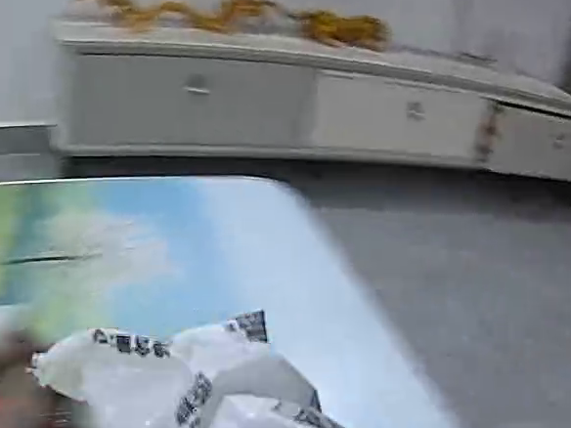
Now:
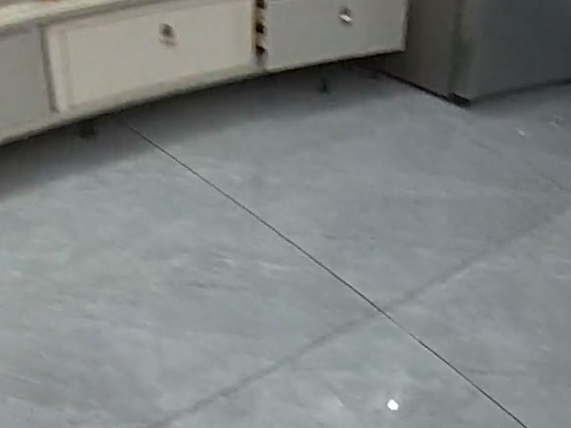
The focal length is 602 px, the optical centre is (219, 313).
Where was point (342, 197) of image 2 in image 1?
[530, 303]
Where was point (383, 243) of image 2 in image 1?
[559, 353]
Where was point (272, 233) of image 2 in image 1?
[472, 315]
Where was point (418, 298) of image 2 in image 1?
out of view
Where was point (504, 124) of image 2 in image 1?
out of view
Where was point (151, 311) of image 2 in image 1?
hidden
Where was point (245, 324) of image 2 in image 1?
[445, 385]
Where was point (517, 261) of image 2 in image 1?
out of view
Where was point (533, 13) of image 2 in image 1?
out of view
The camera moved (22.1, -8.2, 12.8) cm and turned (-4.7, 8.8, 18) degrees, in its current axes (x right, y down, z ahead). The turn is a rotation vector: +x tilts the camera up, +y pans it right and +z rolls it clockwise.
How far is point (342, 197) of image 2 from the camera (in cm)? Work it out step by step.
Match in image 1: (530, 303)
Lens distortion: too large to triangulate
Depth ≈ 130.8 cm
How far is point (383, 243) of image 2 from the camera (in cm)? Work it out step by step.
Match in image 1: (559, 353)
Lens distortion: too large to triangulate
Depth ≈ 117.1 cm
